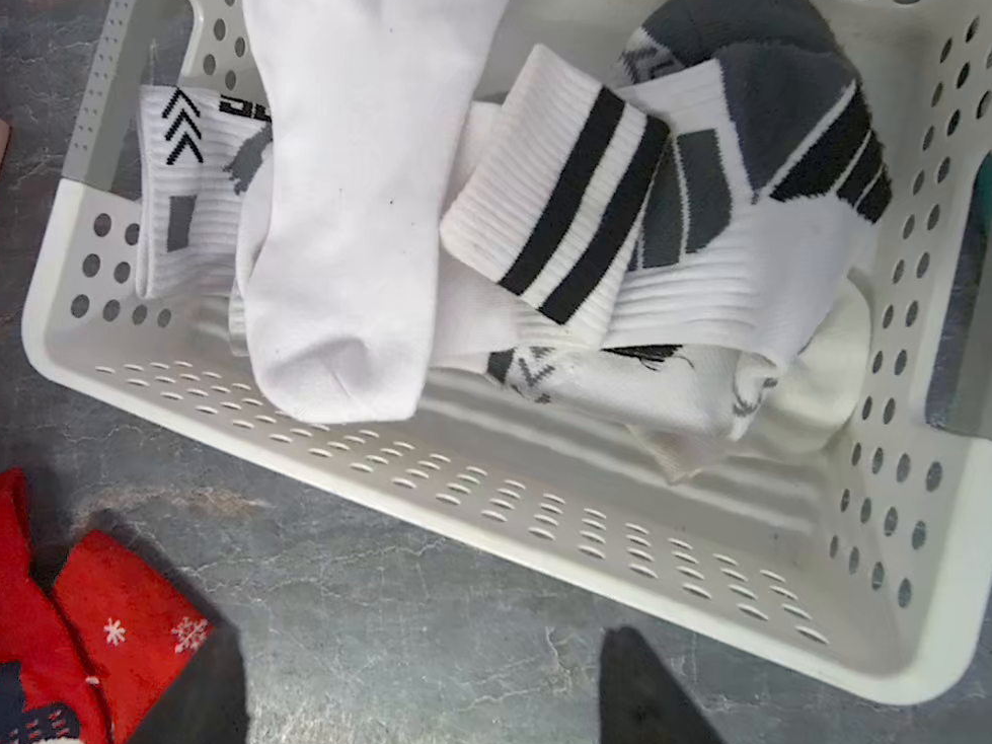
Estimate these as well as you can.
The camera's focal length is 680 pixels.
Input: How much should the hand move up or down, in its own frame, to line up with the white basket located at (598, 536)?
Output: 7.5 centimetres down
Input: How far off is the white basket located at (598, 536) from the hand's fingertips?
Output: 13.6 centimetres
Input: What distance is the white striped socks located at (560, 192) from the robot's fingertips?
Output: 14.8 centimetres
